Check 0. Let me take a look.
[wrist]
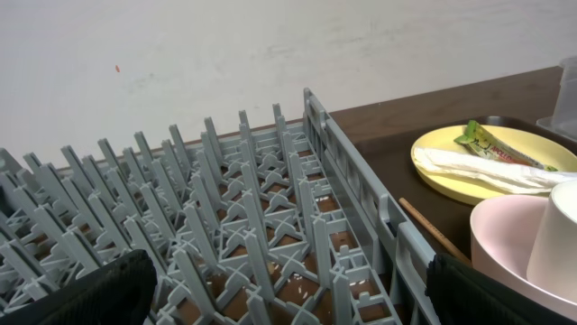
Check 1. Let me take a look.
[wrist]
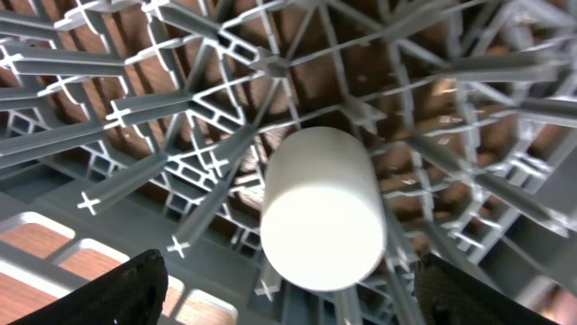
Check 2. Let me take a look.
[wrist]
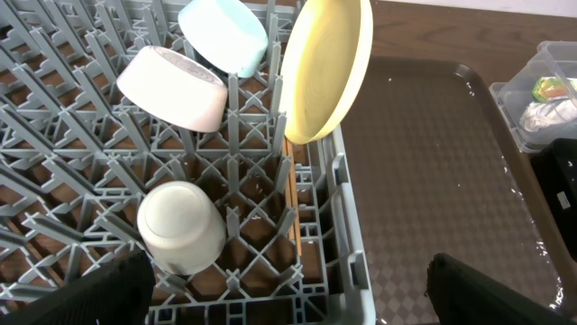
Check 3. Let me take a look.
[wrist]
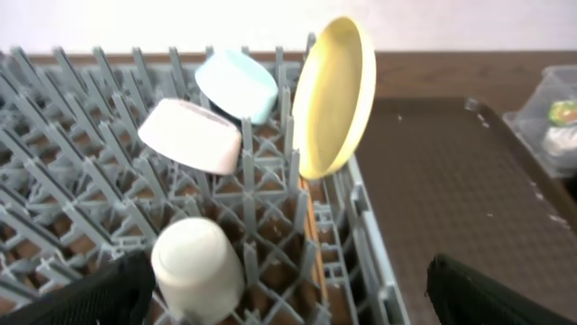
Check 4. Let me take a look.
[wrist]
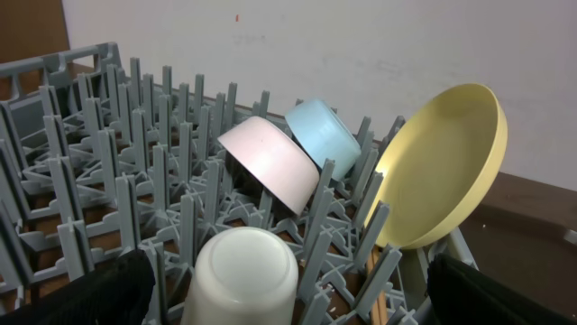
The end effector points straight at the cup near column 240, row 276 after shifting 0.025m left and 0.049m down.
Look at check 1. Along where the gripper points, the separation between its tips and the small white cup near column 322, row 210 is 0.035m.
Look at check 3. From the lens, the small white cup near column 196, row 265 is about 0.216m away.
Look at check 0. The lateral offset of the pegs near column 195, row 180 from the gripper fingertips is 0.103m left.
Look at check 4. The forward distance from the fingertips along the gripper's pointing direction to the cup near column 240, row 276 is 0.041m.
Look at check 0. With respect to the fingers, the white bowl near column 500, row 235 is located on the right.
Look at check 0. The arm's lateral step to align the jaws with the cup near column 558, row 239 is 0.182m right.
